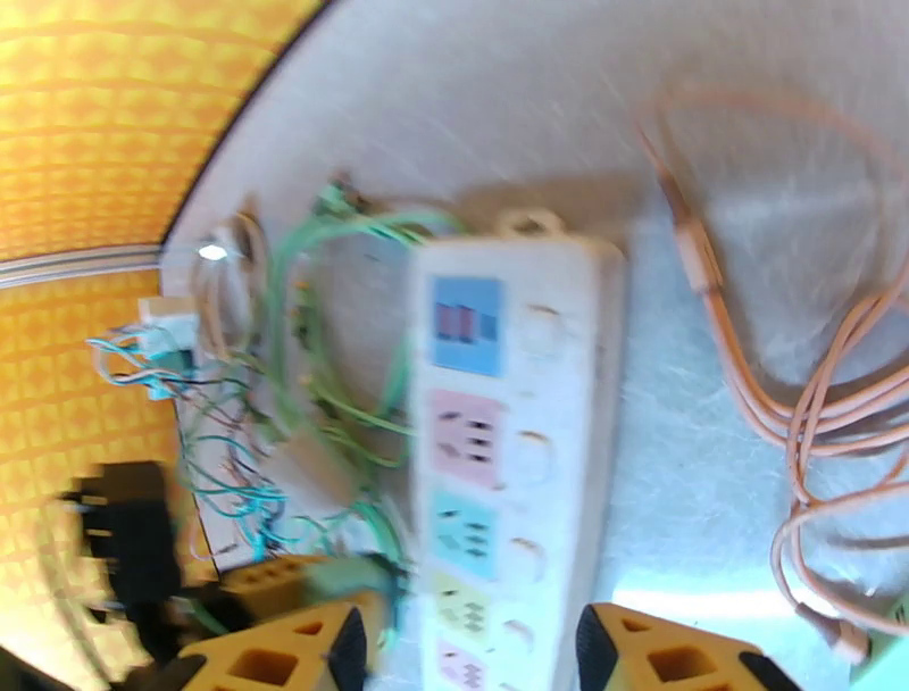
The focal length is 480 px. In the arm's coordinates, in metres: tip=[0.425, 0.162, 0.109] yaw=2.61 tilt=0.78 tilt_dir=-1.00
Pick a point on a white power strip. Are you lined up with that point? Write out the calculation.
White power strip: at (518, 315)
Going straight down, the gripper lands at: (657, 472)
Gap right in the image ≈ -0.042 m
Gap up in the image ≈ 0.057 m
Image right, in the arm's axes = (cos(yaw), sin(yaw)) = (cos(2.61), sin(2.61)) = (-0.862, 0.507)
Image up, in the arm's axes = (-sin(yaw), cos(yaw)) = (-0.507, -0.862)
Move = gap right * image right + gap up * image up = -0.042 * (-0.862, 0.507) + 0.057 * (-0.507, -0.862) = (0.007, -0.070) m
Goal = tip + move = (0.425, 0.162) + (0.007, -0.070) = (0.432, 0.092) m
Length of the move = sqrt(0.007^2 + (-0.070)^2) = 0.070 m
Lined up (within 0.02 m)? 0.070 >= 0.02, so no
